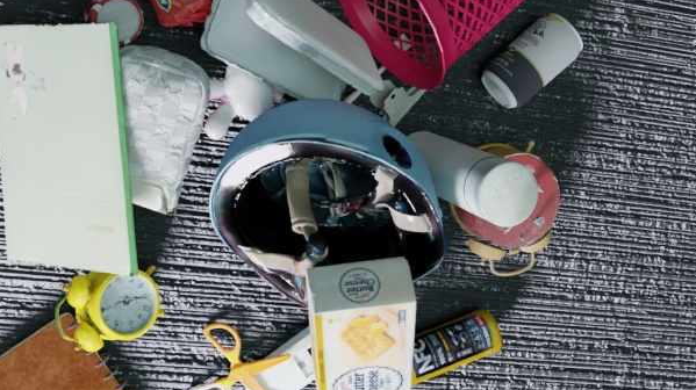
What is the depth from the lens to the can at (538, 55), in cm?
126.2
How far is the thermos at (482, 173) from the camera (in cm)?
115.5
